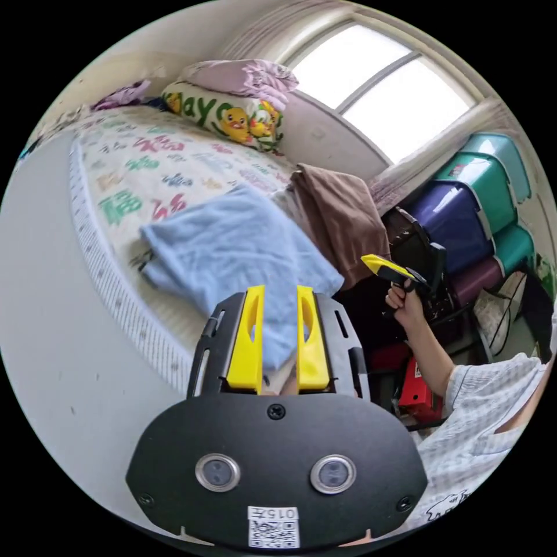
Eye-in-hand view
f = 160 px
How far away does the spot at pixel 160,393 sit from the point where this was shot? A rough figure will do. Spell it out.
thirteen centimetres

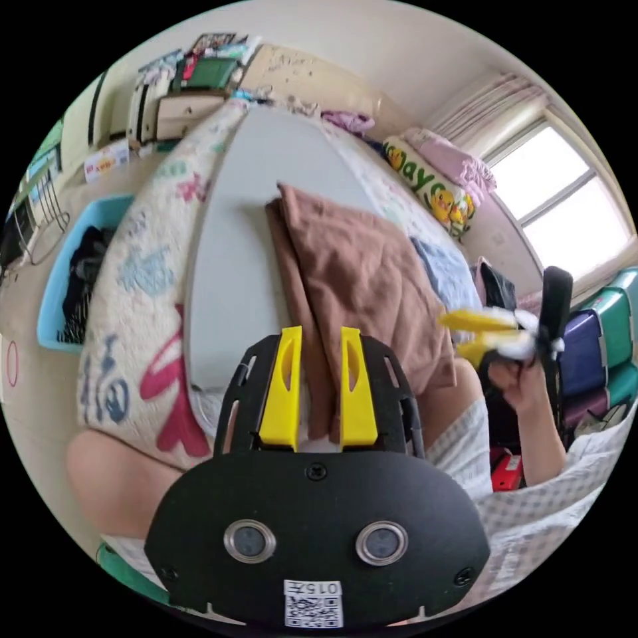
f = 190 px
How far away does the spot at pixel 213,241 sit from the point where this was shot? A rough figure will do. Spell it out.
twenty centimetres

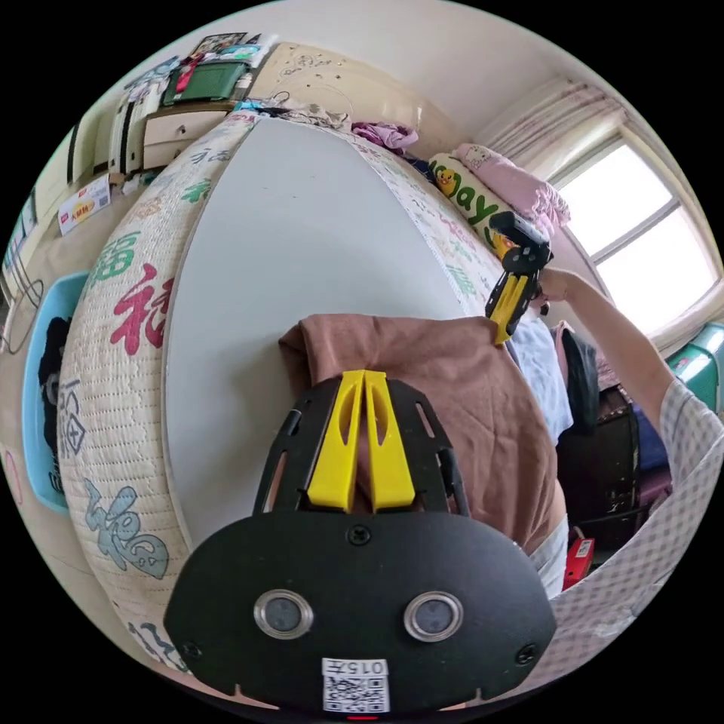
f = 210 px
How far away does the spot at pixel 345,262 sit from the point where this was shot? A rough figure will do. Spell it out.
twenty-five centimetres

